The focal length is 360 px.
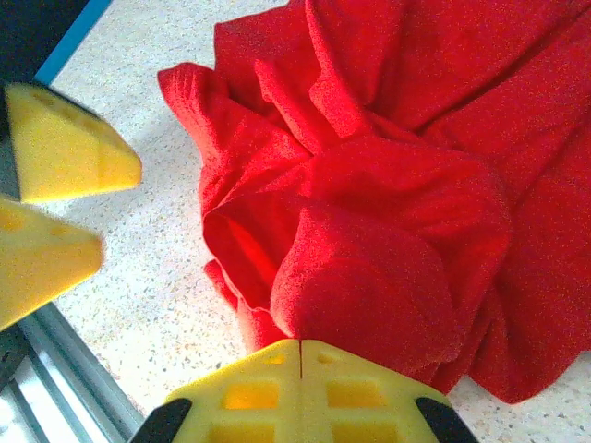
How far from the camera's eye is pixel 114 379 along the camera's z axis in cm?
28.2

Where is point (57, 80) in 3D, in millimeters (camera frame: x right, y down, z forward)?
(-354, -214, 529)

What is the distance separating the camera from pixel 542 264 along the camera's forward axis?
6.84 inches

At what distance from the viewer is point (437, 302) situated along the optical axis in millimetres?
139

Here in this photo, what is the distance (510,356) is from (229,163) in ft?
0.658

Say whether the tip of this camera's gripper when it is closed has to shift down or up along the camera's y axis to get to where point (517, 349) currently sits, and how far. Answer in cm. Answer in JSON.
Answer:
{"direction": "down", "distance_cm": 2.3}

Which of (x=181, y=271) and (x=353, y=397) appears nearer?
(x=353, y=397)

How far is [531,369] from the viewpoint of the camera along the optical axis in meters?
0.163

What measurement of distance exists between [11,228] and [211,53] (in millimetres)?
339

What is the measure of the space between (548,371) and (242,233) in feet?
0.499

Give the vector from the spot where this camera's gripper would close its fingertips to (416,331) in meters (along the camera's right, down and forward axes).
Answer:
(0.041, 0.003, 0.033)

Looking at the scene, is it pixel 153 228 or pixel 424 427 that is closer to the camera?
pixel 424 427

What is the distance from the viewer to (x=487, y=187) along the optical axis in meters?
0.166

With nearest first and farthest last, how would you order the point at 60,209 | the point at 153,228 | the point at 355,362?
the point at 355,362 → the point at 153,228 → the point at 60,209

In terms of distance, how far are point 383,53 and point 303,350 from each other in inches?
7.99

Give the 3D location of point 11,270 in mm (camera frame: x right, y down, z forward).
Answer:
(-83, 13, 104)

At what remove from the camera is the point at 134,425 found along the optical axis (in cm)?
26.0

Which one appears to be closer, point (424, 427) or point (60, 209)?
point (424, 427)

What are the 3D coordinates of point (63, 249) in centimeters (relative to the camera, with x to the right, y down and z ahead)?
(-7.5, 0.8, 11.5)

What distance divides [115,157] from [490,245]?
7.10 inches

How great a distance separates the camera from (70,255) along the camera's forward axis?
11.8 centimetres

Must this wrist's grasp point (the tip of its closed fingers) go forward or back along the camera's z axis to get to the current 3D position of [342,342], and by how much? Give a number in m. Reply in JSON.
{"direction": "forward", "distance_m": 0.018}

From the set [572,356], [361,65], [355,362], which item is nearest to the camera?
[355,362]

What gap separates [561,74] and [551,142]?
0.042m

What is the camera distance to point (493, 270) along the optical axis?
0.512ft

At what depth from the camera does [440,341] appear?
13.2 centimetres

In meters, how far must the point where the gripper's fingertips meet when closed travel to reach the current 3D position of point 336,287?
0.032
